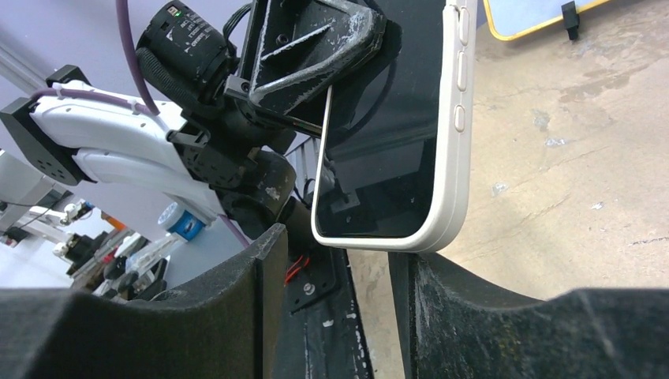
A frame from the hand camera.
**Question:** Would the gripper have to move left or right to meet the white case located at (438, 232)? Reply in plain English.
**Answer:** Right, as far as I can tell.

**Question:** Sideways move to line up with the phone, please. Reply in plain English.
**Answer:** Just about 0.017 meters right.

